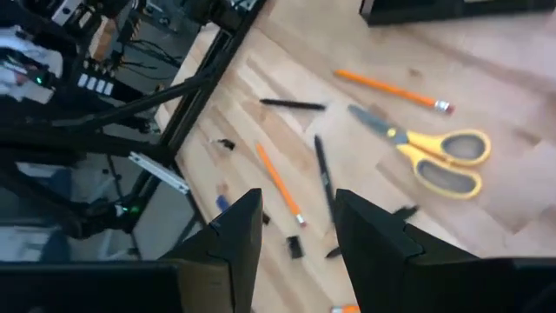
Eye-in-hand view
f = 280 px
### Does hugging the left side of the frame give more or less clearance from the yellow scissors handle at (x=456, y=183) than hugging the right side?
More.

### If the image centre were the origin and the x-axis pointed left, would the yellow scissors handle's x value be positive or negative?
Negative.

